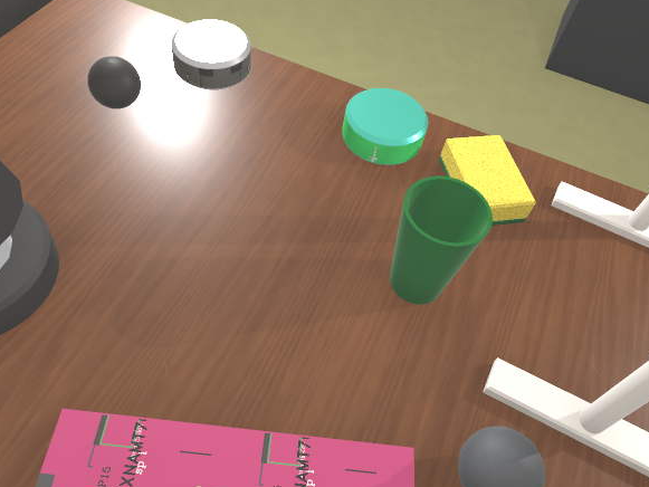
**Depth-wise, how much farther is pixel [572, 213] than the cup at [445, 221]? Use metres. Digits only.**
0.097

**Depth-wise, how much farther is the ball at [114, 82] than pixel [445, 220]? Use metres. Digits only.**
0.080

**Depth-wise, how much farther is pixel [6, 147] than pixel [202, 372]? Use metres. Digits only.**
0.110

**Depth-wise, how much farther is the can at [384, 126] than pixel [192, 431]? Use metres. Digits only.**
0.174

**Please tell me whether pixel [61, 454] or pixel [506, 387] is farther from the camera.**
pixel [506, 387]

